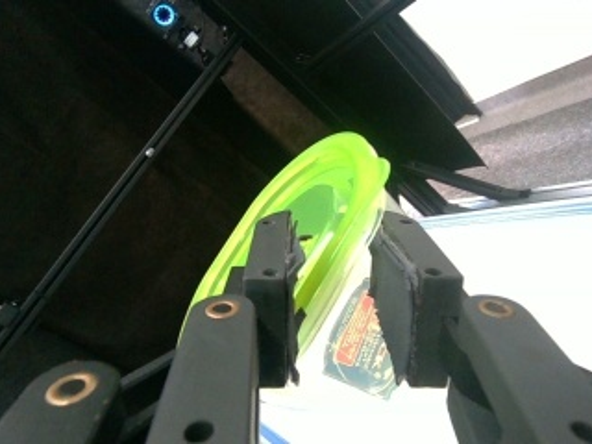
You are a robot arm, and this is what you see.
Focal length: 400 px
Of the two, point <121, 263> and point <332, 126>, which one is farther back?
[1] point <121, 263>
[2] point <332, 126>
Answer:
[2] point <332, 126>
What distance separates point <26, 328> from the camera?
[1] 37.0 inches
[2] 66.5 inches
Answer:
[1] 37.0 inches
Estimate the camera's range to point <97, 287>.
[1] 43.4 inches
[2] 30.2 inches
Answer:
[1] 43.4 inches
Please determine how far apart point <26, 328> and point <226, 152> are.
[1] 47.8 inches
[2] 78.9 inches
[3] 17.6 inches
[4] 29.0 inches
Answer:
[4] 29.0 inches
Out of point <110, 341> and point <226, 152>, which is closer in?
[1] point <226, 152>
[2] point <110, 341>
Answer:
[2] point <110, 341>
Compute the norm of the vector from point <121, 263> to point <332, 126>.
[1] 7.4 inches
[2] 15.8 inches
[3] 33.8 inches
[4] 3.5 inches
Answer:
[3] 33.8 inches
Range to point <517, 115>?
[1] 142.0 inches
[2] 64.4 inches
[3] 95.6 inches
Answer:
[2] 64.4 inches
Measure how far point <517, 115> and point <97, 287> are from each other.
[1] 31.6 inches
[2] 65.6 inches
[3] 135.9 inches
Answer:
[2] 65.6 inches
